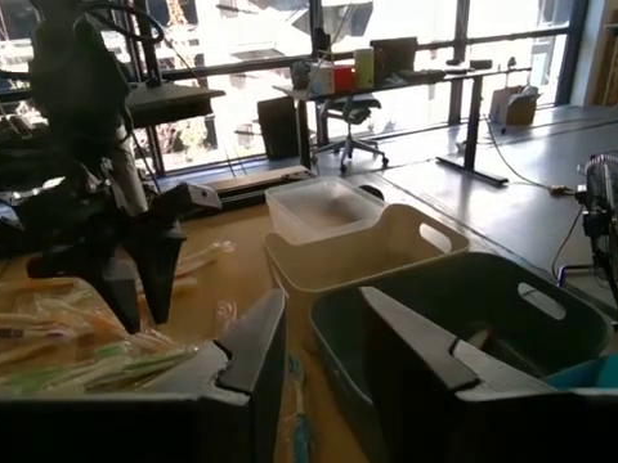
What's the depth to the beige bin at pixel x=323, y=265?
approximately 0.521 metres

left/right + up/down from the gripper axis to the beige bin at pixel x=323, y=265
right 0.033 metres, then down 0.167 metres

